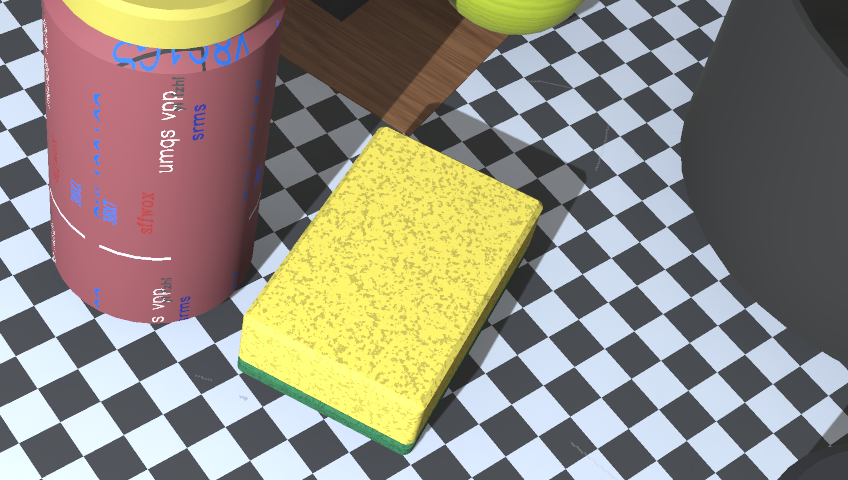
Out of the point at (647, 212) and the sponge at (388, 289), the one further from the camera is the point at (647, 212).
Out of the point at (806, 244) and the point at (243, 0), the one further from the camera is the point at (806, 244).
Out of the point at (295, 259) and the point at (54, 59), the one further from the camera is the point at (295, 259).
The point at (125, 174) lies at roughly 45.7 centimetres from the camera.
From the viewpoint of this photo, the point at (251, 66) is 43.7 centimetres away.
